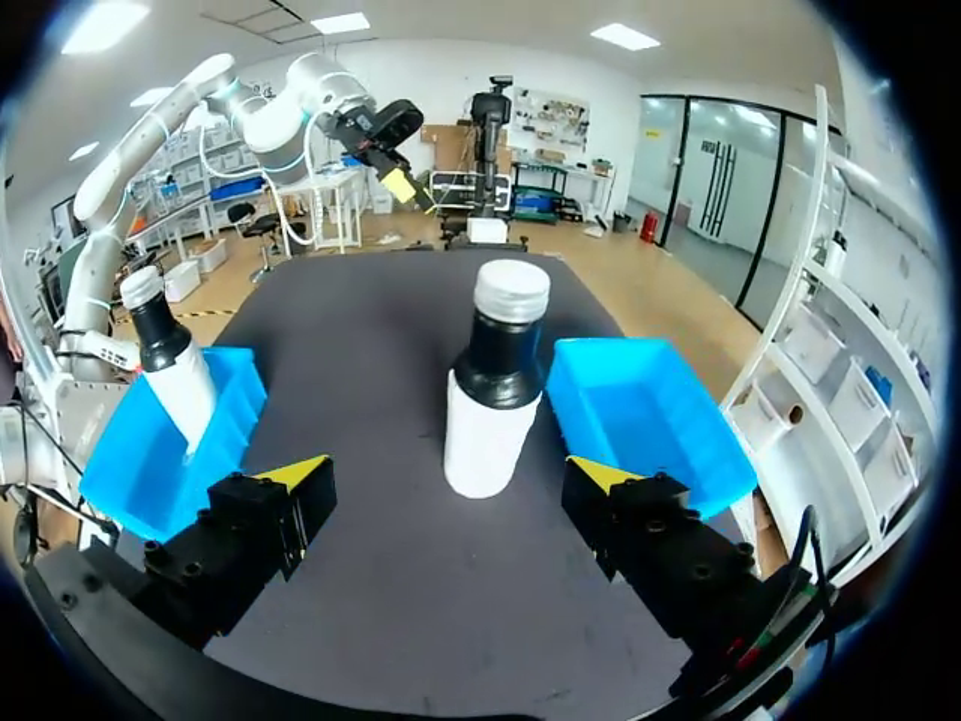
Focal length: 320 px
* **object width the bottle located at <496, 379>:** 5.9 centimeters
* **the bottle located at <496, 379> camera range:** 18.6 centimeters
